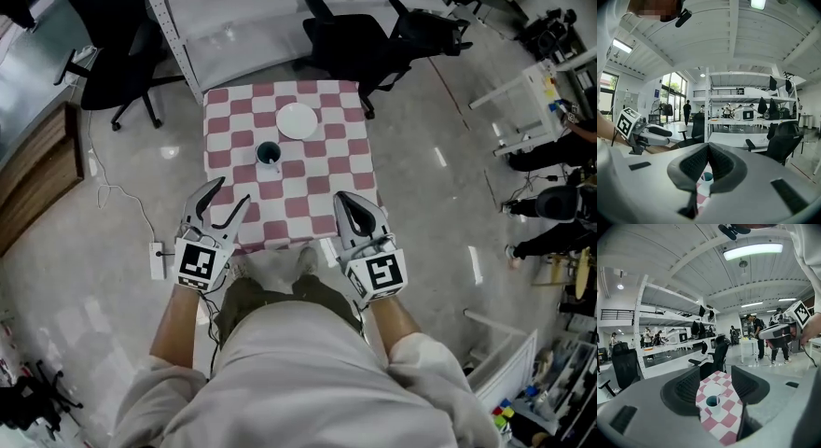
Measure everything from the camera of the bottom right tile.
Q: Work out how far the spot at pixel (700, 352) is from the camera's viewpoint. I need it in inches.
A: 76.3
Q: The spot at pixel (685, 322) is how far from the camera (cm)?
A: 127.6
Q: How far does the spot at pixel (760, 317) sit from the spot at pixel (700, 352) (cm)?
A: 579.2
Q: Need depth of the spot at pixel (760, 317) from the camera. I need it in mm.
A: 4588
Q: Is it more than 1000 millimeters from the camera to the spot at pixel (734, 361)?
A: yes
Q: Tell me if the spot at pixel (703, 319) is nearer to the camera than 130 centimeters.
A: no
